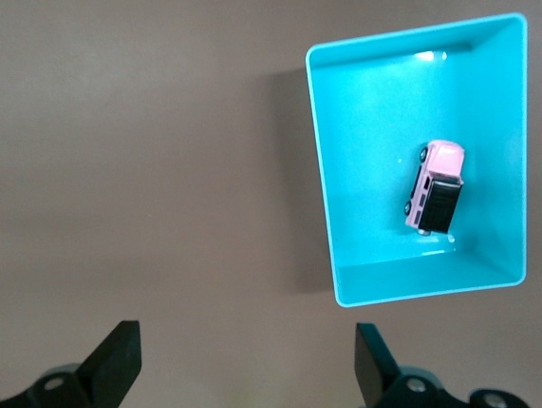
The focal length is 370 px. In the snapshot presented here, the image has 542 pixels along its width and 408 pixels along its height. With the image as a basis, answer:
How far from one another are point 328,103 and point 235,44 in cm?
14.9

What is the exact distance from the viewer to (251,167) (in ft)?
1.733

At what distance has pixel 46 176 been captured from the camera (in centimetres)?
54.0

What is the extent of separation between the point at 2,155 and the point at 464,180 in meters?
0.673

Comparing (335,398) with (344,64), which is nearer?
(344,64)

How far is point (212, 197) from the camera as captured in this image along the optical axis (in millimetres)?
540

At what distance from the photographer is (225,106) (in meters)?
0.509

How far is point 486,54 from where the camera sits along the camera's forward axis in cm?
44.1

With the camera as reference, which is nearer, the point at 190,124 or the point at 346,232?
the point at 190,124

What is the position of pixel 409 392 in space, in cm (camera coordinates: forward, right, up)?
(10.2, 3.9, -5.2)

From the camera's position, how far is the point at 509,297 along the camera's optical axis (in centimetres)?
56.4

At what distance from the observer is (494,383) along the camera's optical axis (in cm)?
59.9

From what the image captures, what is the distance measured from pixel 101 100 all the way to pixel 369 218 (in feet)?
1.379

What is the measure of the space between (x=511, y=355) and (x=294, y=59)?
1.876 feet

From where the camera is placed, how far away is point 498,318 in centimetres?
57.2

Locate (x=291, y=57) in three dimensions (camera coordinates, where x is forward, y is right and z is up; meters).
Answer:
(0.491, 0.028, 0.197)

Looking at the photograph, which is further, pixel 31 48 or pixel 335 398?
pixel 335 398
